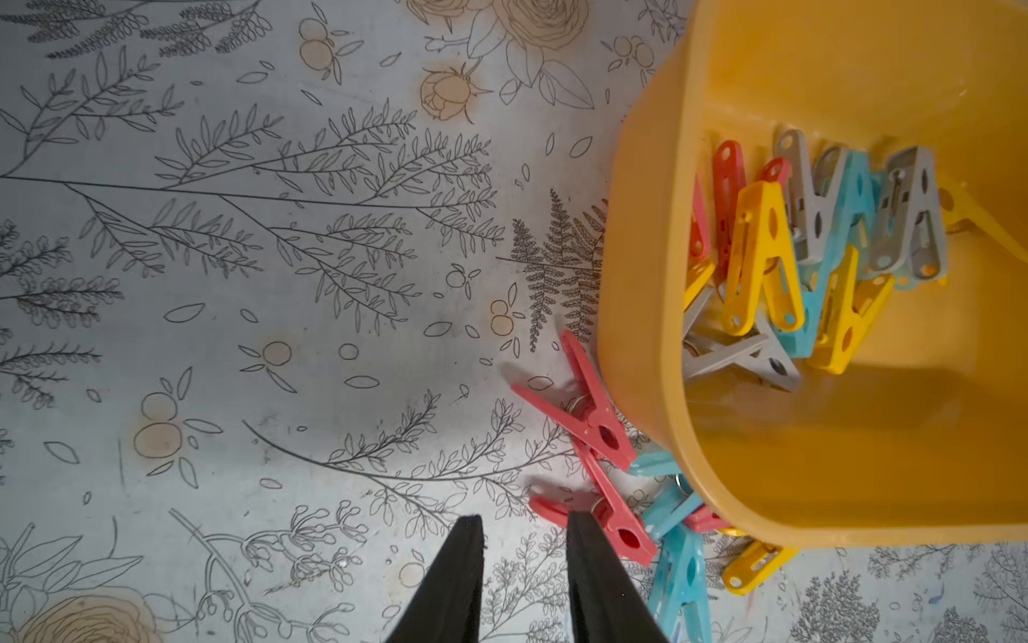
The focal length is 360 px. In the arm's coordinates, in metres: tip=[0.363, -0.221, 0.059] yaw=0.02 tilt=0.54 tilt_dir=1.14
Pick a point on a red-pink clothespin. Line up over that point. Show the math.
Red-pink clothespin: pixel (611, 515)
Where the gripper would land: (487, 462)
Offset right in the picture ~ 0.049 m
Offset up in the picture ~ -0.021 m
Picture right, in the arm's axes = (cos(yaw), sin(yaw)) = (cos(0.02), sin(0.02)) = (1.000, 0.020)
Picture up, in the arm's axes = (-sin(yaw), cos(yaw)) = (-0.020, 1.000)
Move = offset right * picture right + offset up * picture up = 0.049 * (1.000, 0.020) + (-0.021) * (-0.020, 1.000) = (0.049, -0.020) m
Target = tip + move = (0.363, -0.221) + (0.049, -0.020) = (0.412, -0.241) m
Distance to move = sqrt(0.049**2 + (-0.020)**2) = 0.053 m
Lined up before the move (within 0.02 m)? 0.053 >= 0.02, so no
